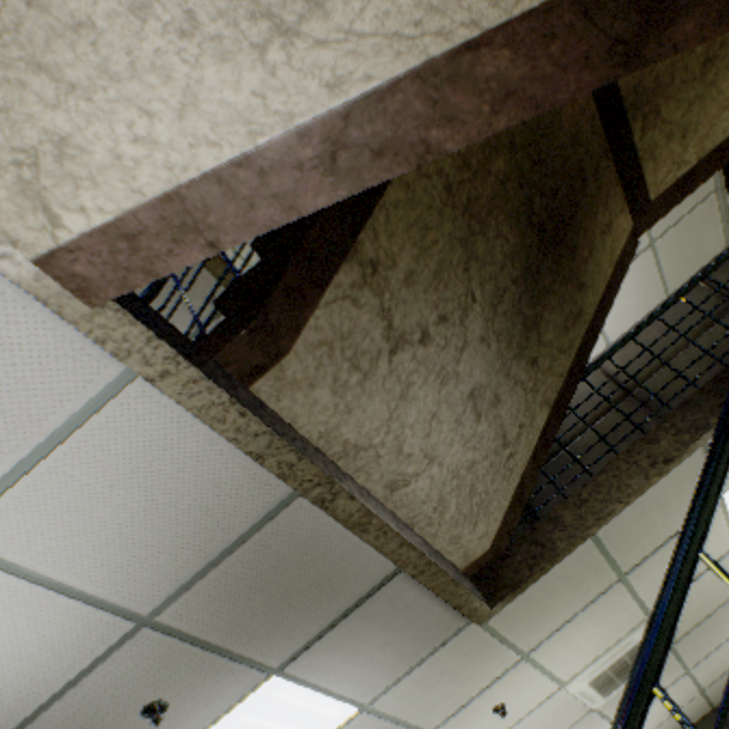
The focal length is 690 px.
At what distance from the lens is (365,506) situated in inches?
134

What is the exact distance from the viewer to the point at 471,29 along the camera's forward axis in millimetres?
1594

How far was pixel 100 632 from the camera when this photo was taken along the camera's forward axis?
3.25 meters

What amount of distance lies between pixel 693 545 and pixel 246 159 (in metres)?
1.47

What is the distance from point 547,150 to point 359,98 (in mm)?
3119

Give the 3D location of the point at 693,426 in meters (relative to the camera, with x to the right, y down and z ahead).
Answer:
(2.20, 0.42, 4.42)

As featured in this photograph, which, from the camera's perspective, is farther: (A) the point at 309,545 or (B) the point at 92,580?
(A) the point at 309,545

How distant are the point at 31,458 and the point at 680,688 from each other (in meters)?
7.48

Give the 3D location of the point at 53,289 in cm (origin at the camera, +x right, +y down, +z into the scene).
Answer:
(-95, -21, 233)

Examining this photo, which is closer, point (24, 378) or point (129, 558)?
point (24, 378)

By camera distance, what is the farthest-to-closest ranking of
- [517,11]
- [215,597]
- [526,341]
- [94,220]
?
1. [526,341]
2. [215,597]
3. [94,220]
4. [517,11]

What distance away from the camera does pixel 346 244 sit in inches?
131

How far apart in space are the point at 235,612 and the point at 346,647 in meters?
0.91

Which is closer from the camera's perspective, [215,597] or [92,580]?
[92,580]

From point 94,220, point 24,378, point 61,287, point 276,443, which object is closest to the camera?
point 94,220

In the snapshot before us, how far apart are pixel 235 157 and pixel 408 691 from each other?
13.3 feet

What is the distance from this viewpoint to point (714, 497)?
161cm

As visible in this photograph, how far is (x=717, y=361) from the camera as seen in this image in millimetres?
4912

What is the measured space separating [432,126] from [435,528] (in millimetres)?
2914

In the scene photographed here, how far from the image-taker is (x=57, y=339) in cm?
250

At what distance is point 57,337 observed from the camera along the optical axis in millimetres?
2496

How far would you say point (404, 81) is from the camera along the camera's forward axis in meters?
1.70

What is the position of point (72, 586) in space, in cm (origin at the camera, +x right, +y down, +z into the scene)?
(-126, 99, 306)
